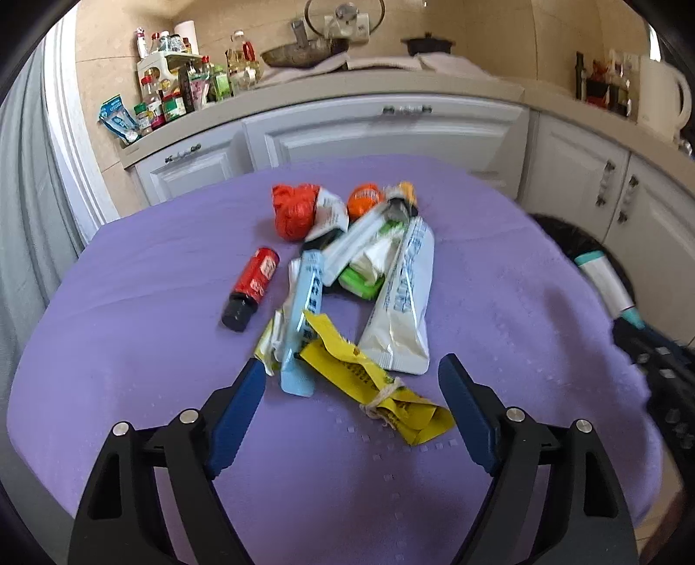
how much deeper in the frame is the point at (x=139, y=237) than the point at (x=407, y=425)
[cm] Digits only.
Answer: 21.9
hey which is further back, the point at (x=542, y=245) or the point at (x=410, y=511)
Answer: point at (x=542, y=245)
What's the distance to the point at (x=195, y=333) from the camera position? [cm] Digits only.
Answer: 17.5
am i right that the point at (x=430, y=450) is further from camera than the point at (x=335, y=247)
Return a boolean.
Answer: False
